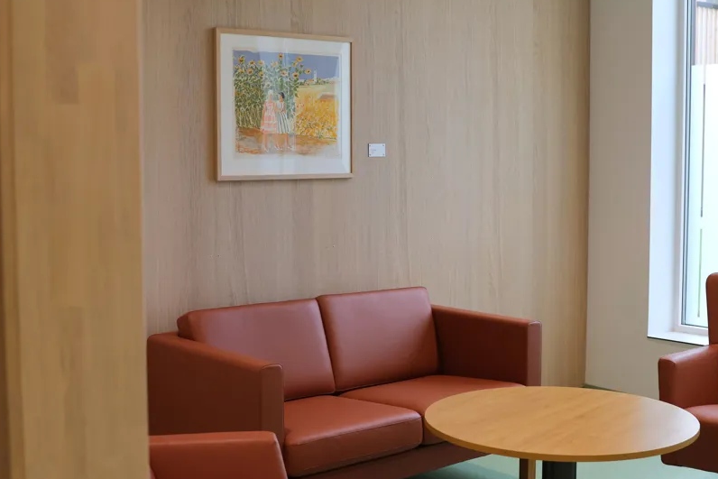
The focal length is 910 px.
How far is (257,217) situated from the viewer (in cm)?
419

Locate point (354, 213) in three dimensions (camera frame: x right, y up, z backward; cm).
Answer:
(-2, 13, -452)

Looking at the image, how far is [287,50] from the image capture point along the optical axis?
13.8ft

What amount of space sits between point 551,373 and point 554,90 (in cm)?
168

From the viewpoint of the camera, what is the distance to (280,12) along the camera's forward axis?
13.8ft

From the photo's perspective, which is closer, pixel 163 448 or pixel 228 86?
pixel 163 448

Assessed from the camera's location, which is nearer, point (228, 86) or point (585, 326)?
point (228, 86)

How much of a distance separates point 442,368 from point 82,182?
3.72m

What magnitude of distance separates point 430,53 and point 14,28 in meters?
4.06

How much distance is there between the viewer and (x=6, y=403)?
857mm

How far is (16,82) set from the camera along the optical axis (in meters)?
0.84

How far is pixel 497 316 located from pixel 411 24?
5.17 ft

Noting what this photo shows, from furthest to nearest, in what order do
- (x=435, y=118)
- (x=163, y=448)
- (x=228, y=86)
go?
(x=435, y=118), (x=228, y=86), (x=163, y=448)

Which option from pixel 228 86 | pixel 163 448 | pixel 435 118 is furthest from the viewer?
pixel 435 118

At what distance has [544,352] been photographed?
5.36m

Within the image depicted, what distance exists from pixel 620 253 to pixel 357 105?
1947mm

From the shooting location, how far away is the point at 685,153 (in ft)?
17.4

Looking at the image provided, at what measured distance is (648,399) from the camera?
335 cm

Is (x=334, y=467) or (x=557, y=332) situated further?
(x=557, y=332)

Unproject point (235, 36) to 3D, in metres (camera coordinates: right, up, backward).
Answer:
(-0.54, 0.89, -4.05)

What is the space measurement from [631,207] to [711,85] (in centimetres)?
83

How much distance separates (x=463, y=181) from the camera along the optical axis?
4.94m

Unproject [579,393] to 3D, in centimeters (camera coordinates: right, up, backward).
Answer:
(84, -59, -345)
